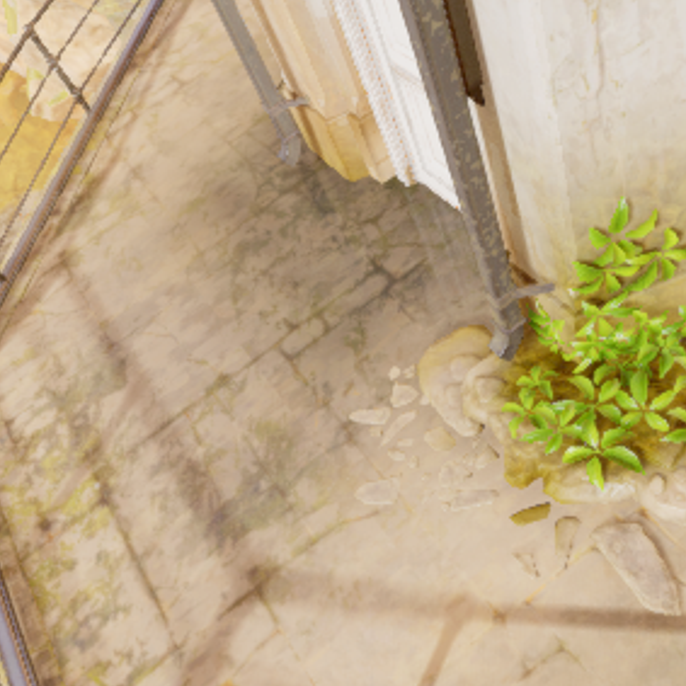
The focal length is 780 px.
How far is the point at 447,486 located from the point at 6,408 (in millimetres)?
3713

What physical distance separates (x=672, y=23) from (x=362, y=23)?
2.55m

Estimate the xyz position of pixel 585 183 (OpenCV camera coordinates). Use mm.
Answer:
(1098, -701, 3522)

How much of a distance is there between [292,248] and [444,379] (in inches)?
76.1

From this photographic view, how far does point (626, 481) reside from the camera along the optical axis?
394cm

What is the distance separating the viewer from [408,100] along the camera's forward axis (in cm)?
543

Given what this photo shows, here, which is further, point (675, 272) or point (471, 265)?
point (471, 265)

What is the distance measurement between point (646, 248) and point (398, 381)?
1780 mm

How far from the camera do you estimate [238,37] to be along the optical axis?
5.61 meters

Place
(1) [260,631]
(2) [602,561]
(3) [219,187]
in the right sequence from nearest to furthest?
(2) [602,561]
(1) [260,631]
(3) [219,187]

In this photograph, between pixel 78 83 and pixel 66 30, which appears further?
pixel 78 83

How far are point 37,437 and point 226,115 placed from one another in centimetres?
354

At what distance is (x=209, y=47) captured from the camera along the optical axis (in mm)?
8527

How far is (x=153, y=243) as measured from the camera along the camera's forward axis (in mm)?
6838

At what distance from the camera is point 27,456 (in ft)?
19.1

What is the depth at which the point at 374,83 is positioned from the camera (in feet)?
18.0

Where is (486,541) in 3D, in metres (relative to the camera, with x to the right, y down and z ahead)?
(0.80, 1.11, 4.15)

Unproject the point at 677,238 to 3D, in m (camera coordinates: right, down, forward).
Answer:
(1.67, -0.50, 3.83)

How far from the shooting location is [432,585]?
4.11 metres

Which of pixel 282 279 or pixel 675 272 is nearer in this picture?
pixel 675 272

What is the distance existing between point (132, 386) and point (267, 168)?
2291mm

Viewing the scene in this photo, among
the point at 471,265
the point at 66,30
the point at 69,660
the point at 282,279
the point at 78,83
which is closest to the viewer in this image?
the point at 69,660

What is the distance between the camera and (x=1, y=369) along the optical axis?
653 cm
